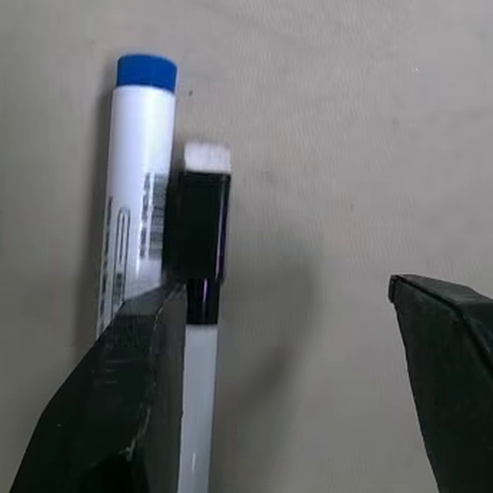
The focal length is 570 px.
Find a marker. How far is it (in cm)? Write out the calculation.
Pixel: (147, 79)
Edges: (105, 193), (165, 197)
Size in the image = sqrt((165 - 105)^2 + (197 - 193)^2) = 60 px
Real size: about 1.3 cm
Distance from the camera = focal length * real size / size in the image = 570 * 1.3 / 60 = 12.3 cm
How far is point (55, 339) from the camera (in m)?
0.130
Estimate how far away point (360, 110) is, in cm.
13.0
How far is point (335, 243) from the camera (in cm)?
12.9
